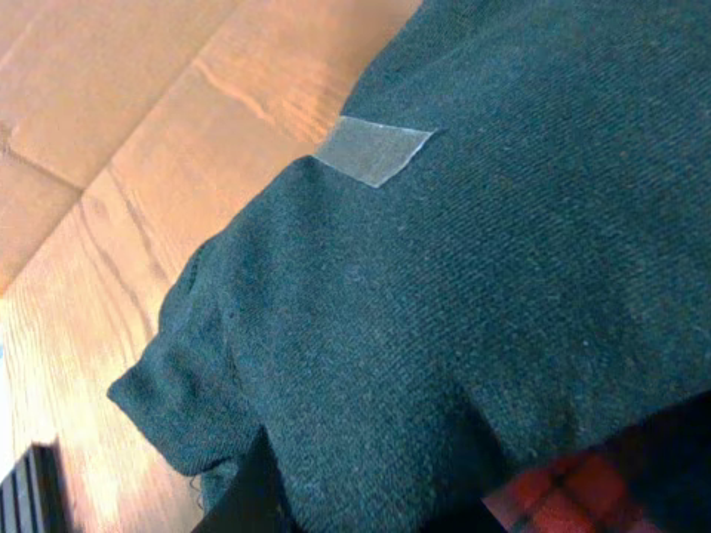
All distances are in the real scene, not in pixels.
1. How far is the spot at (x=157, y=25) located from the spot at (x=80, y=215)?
Approximately 28 centimetres.
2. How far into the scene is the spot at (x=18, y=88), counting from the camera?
Somewhere near 61 centimetres.
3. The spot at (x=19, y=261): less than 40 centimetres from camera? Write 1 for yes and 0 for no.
0
